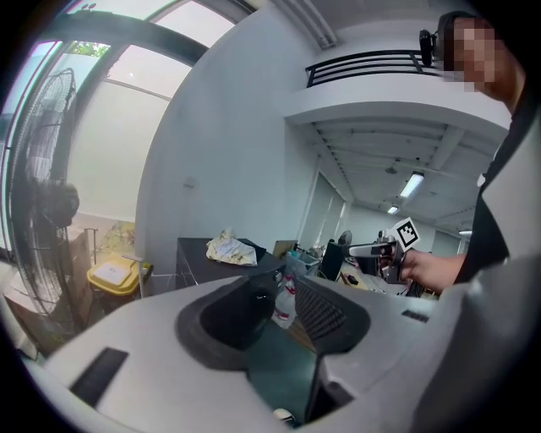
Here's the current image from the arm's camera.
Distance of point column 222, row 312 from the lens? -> 2.6 in
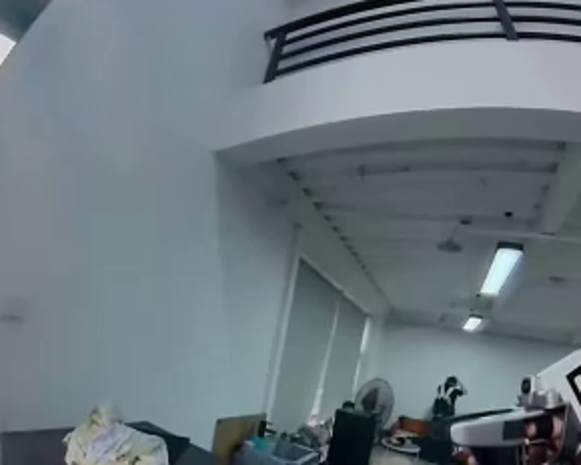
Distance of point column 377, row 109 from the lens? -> 57.8 in
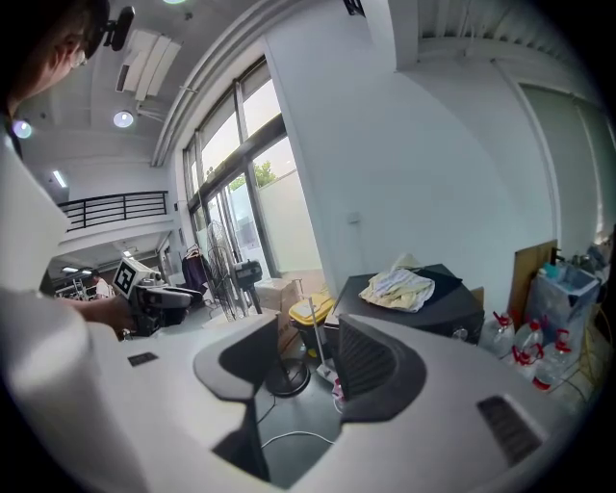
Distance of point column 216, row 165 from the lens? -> 90.5 in
